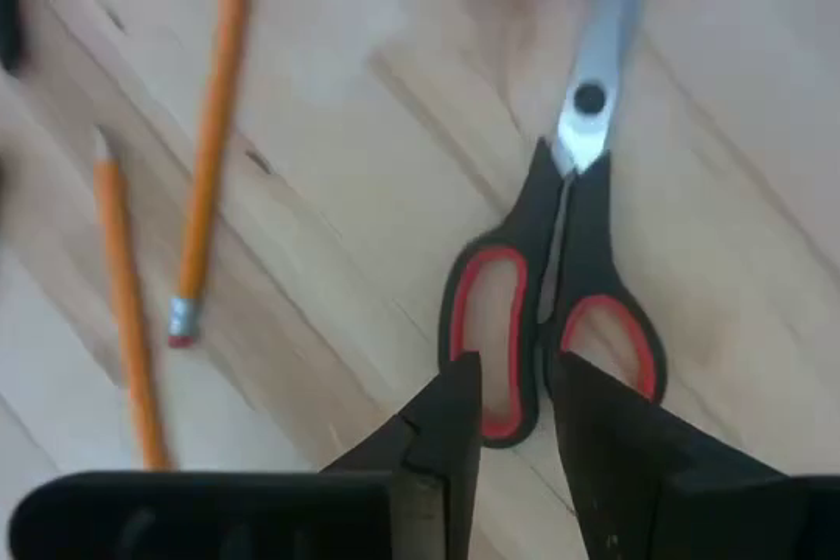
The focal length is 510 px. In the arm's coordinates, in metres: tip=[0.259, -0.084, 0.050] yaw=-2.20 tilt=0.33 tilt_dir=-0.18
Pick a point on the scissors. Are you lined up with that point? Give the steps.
Scissors: pixel (553, 296)
Going straight down, the gripper lands at: (528, 329)
Gap right in the picture: about 0.008 m
Gap up in the picture: about 0.011 m
Picture right, in the arm's axes = (cos(yaw), sin(yaw)) = (cos(-2.20), sin(-2.20)) = (-0.589, -0.808)
Picture up, in the arm's axes = (-sin(yaw), cos(yaw)) = (0.808, -0.589)
Move = gap right * picture right + gap up * picture up = 0.008 * (-0.589, -0.808) + 0.011 * (0.808, -0.589) = (0.004, -0.013) m
Goal = tip + move = (0.259, -0.084) + (0.004, -0.013) = (0.263, -0.097) m
Length of the move = sqrt(0.004^2 + (-0.013)^2) = 0.014 m
Lined up (within 0.02 m)? 0.014 < 0.02, so yes
